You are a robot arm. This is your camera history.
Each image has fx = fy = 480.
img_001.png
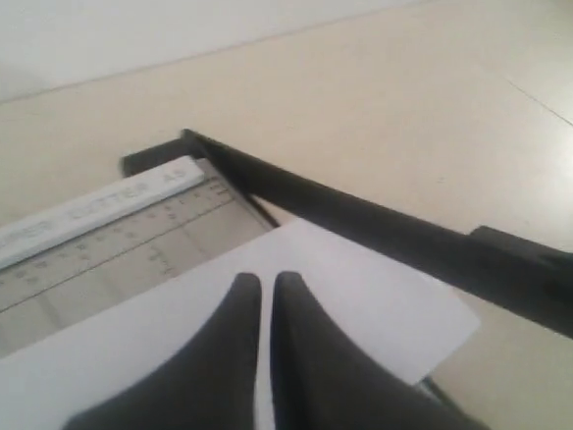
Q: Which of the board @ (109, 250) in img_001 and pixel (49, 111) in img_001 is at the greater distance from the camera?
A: Pixel (49, 111) in img_001.
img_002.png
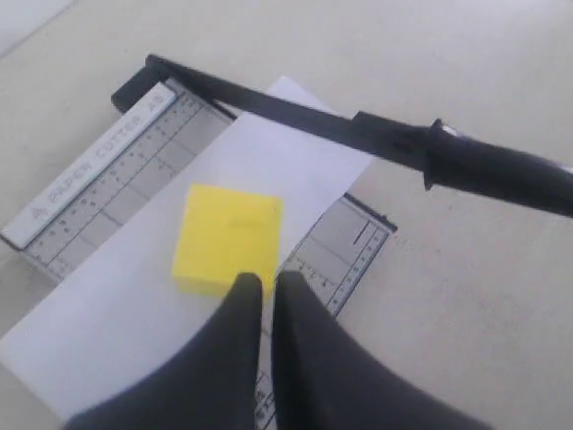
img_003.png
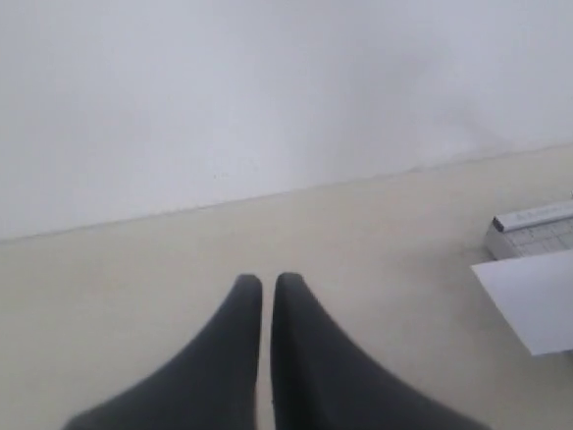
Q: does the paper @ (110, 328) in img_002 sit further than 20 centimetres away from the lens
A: Yes.
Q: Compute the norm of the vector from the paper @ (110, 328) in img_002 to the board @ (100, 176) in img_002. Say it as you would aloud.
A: Eleven centimetres.
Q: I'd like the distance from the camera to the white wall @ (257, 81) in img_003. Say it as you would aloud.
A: Fifty-five centimetres.
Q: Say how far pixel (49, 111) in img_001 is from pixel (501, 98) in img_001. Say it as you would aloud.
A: Forty-one centimetres.
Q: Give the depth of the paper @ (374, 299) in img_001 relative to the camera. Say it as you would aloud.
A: Twenty-six centimetres.
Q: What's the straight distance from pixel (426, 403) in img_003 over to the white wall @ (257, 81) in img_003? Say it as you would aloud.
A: Fifty-two centimetres.
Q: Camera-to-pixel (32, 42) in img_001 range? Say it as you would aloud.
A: Thirty-four centimetres.
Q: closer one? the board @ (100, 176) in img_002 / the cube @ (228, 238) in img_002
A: The cube.
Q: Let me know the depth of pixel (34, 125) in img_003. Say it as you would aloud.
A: Fifty-two centimetres.
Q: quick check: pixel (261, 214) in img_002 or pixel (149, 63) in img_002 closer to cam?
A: Pixel (261, 214) in img_002.
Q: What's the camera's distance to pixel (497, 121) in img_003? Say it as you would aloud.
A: Sixty-eight centimetres.
